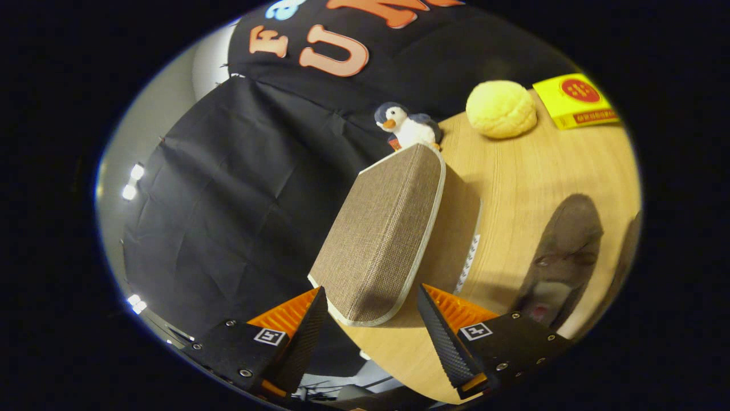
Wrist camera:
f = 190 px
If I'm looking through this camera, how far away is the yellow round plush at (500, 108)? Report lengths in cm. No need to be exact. About 24 centimeters.
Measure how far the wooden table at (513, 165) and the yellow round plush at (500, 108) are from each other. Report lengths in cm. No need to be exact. About 13 centimeters.
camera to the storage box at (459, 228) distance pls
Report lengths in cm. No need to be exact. About 27 centimeters.
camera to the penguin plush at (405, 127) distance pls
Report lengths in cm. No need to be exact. About 50 centimeters.
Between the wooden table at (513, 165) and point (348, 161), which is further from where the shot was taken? Point (348, 161).
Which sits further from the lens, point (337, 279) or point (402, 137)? Point (402, 137).
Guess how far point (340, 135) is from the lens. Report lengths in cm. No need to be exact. About 95 centimeters.
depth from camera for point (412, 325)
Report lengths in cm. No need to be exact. About 21 centimeters.
